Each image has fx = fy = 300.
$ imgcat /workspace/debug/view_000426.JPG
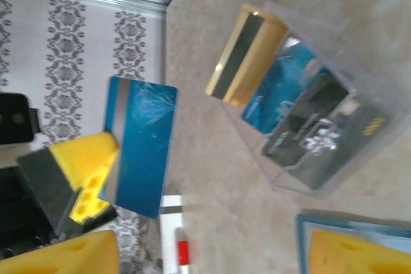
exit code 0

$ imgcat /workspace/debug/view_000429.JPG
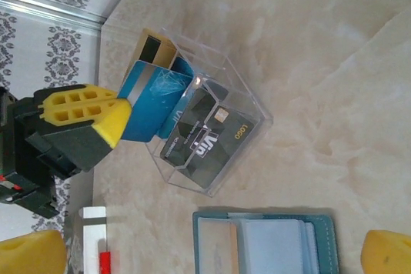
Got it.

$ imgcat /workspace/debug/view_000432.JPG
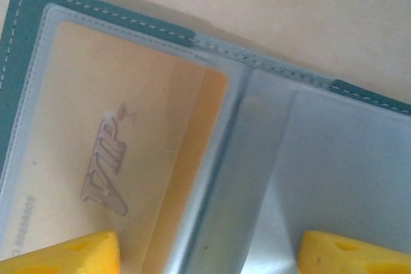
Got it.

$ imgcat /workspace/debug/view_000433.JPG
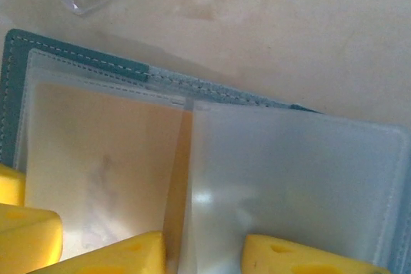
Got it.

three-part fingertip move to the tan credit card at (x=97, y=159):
3.7cm left, then 2.2cm up, then 1.5cm forward
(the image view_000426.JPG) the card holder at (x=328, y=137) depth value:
21.9cm
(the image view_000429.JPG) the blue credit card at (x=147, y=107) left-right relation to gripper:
Left
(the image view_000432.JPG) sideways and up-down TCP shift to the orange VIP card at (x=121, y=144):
2.8cm left, then 2.9cm up
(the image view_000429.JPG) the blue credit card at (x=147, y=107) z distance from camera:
26.2cm
